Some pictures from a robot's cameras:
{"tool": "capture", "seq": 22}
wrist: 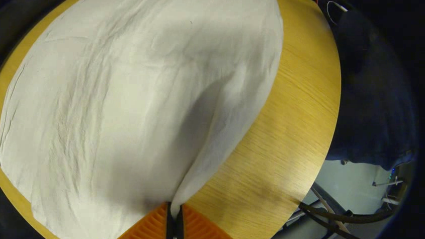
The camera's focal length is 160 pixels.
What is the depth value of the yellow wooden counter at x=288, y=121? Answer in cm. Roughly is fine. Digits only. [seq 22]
15
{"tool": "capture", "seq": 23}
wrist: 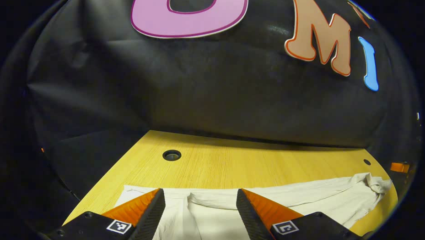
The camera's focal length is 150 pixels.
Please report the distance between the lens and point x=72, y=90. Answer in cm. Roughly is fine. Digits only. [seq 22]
12
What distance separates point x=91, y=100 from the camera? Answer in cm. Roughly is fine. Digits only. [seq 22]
12
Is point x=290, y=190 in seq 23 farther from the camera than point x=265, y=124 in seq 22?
Yes
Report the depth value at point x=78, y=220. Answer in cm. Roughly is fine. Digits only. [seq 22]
11
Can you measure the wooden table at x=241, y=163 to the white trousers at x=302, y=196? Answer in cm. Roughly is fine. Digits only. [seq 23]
19
